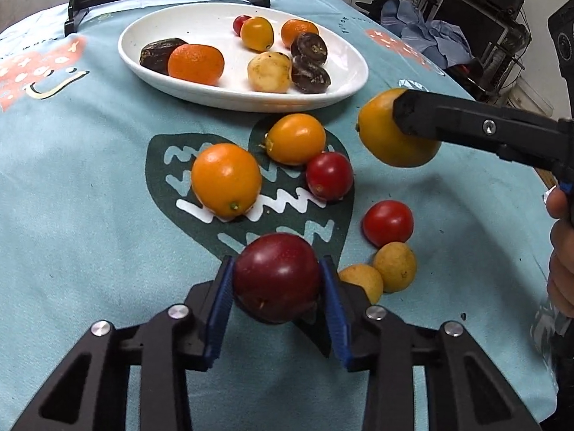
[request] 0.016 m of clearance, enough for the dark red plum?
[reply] no
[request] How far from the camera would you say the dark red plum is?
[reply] 0.099 m.
